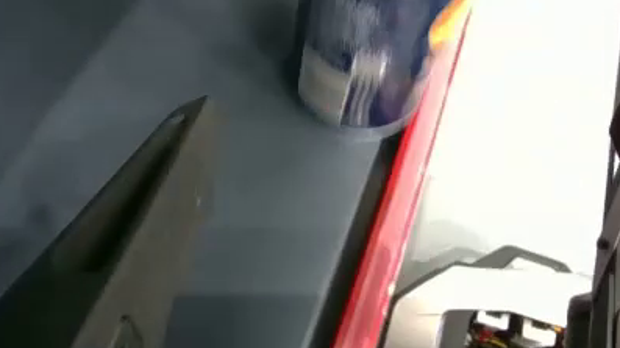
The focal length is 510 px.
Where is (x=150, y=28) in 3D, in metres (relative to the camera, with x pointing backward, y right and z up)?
(-0.244, -0.073, 0.067)

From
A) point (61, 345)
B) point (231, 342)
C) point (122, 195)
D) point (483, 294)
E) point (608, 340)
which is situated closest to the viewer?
point (61, 345)

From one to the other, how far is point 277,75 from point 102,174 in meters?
0.084

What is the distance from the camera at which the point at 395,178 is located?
0.226 m

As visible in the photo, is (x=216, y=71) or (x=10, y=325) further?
(x=216, y=71)

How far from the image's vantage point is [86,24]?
0.243 meters

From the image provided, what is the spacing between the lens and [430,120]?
0.818 ft

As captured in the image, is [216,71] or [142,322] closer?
[142,322]

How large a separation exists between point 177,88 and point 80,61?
43 millimetres

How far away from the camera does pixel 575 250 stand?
1058mm

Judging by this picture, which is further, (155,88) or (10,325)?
(155,88)

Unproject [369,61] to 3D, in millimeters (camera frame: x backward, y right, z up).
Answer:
(-180, 21, 40)

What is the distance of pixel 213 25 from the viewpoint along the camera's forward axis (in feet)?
0.811

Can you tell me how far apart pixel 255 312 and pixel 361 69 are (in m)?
0.098

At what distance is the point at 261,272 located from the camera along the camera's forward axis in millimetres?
204

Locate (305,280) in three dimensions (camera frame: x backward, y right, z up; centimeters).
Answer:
(-20.3, -0.1, -4.1)

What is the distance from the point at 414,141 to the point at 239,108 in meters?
0.081

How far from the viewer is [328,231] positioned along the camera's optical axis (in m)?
0.212

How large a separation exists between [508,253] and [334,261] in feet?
2.970

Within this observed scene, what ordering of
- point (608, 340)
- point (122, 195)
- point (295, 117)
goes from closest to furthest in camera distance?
point (122, 195) < point (295, 117) < point (608, 340)

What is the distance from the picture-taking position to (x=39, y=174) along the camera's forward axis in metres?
0.215

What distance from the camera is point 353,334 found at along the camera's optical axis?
20.1 cm
